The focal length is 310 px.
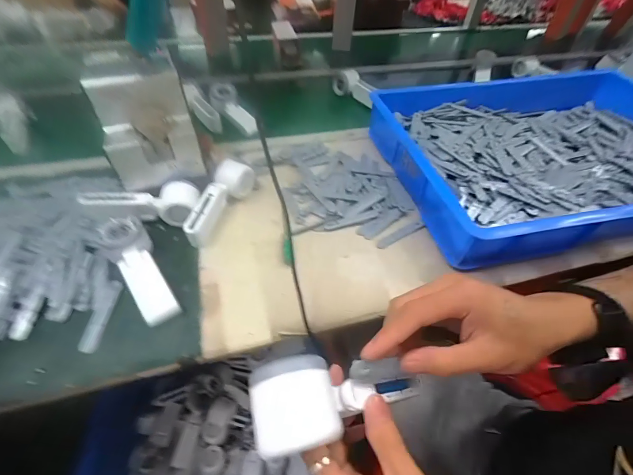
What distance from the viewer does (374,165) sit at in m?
0.610

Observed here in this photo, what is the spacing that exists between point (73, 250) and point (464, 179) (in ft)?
1.926

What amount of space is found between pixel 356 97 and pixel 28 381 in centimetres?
78.9

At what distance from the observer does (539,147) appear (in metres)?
0.600

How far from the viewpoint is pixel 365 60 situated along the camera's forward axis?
1317 millimetres

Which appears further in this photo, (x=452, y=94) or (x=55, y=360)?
(x=452, y=94)

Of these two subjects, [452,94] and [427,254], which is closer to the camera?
[427,254]

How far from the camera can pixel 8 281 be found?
0.393m

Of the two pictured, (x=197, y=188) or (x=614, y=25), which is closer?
(x=197, y=188)

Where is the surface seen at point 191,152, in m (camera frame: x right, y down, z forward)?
(-0.189, -0.128, 0.472)

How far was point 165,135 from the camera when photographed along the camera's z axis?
0.442 metres

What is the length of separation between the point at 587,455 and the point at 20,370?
0.590 meters

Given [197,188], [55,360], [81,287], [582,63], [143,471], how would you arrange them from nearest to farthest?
[55,360] < [81,287] < [197,188] < [143,471] < [582,63]

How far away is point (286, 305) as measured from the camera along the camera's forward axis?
410mm

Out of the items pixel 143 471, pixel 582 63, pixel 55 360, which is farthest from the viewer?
pixel 582 63

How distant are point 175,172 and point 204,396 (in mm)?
560

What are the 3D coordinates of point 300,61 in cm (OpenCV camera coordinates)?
(-5.0, -54.5, 97.2)

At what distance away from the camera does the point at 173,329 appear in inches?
15.08

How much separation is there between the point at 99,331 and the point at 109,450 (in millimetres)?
491

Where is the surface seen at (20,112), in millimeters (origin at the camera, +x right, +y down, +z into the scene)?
(-593, -252, 629)

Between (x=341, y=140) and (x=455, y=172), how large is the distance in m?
0.256

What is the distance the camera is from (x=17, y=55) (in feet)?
3.315

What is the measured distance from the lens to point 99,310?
15.58 inches
